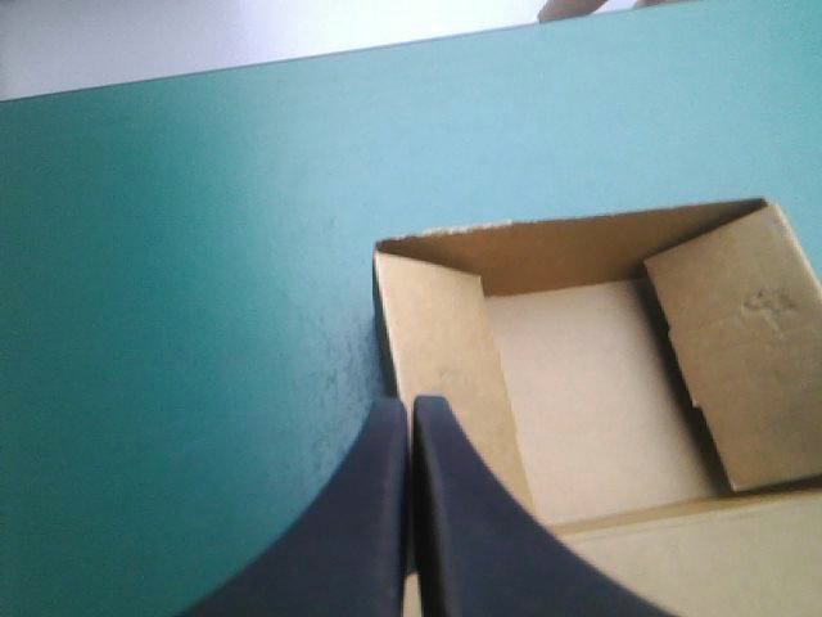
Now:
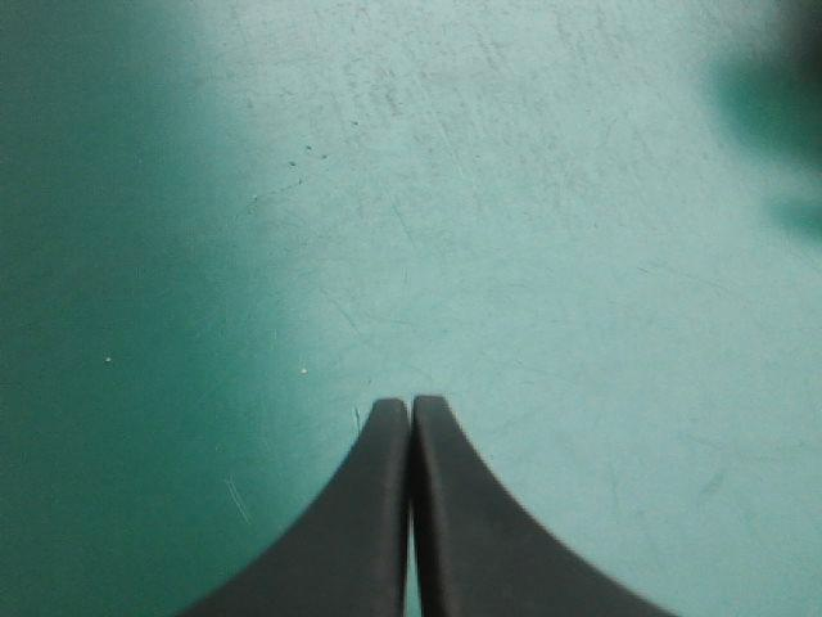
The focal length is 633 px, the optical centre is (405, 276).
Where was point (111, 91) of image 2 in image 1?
[119, 490]
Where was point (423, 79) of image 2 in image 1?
hidden
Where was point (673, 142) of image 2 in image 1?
hidden
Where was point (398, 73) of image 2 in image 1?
hidden
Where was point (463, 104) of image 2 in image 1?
hidden
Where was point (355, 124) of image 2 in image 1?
hidden
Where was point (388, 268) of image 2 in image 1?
out of view
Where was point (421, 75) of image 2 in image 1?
hidden
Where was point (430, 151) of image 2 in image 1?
hidden
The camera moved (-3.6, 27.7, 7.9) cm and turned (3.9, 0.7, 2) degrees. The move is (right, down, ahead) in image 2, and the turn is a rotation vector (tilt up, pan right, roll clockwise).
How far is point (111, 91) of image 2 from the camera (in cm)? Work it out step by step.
Same point in image 1: (119, 490)
Lens distortion: small
Without the rotation = (119, 490) rotated by (-3.9, -0.7, -2) degrees = (111, 551)
Shift in y = 551 − 91 = 460 px
Pixels from centre = 551 − 276 = 275 px
Depth = (focal length × move down − pixels from centre × move ahead) / shift = (633 × 27.7 − 275 × 7.9) / 460 = (17534.1 − 2172.5) / 460 = 15361.6 / 460 = 33.4 cm
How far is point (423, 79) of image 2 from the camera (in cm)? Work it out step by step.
Same point in image 1: hidden, so can't triangulate
Depth ≈ 35.3 cm
